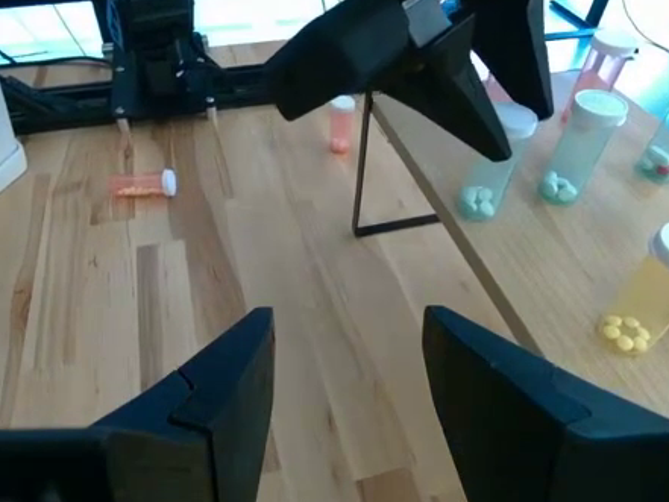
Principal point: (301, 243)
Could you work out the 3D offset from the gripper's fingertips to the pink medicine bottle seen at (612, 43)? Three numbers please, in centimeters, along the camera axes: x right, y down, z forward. (18.1, -14.4, 19.9)
